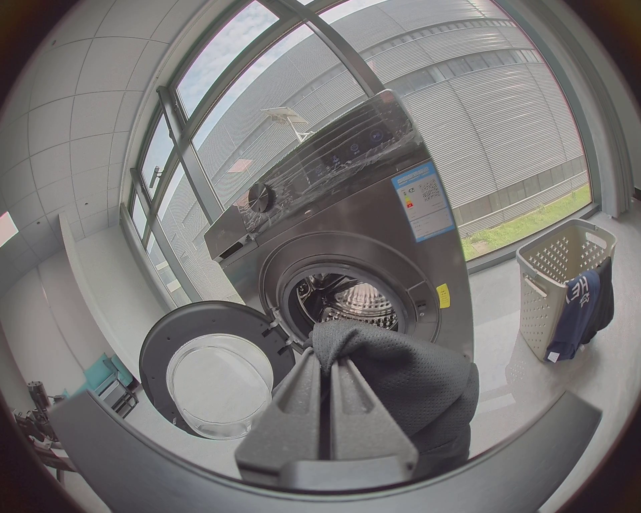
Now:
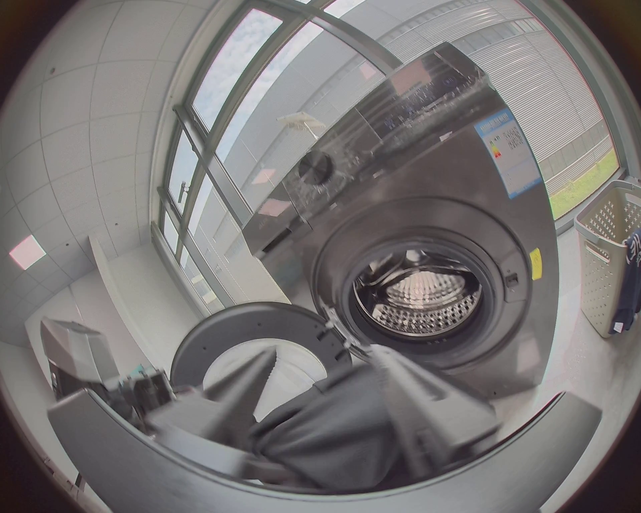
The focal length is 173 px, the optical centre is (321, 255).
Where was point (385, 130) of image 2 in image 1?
[315, 176]
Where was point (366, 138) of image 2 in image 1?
[300, 181]
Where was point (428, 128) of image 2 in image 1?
[348, 179]
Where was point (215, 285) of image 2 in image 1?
[179, 273]
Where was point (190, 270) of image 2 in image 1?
[156, 256]
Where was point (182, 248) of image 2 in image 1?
[149, 234]
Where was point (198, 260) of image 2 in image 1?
[164, 246]
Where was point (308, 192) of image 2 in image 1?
[255, 217]
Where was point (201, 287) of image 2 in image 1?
[165, 275]
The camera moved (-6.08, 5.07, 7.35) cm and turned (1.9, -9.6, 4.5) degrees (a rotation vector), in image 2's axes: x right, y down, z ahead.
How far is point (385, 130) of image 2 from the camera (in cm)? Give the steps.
Match in image 1: (315, 176)
Lens distortion: too large to triangulate
Depth by eye ≈ 19.4 cm
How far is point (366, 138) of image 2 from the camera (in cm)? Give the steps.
Match in image 1: (300, 181)
Lens distortion: too large to triangulate
Depth by eye ≈ 21.2 cm
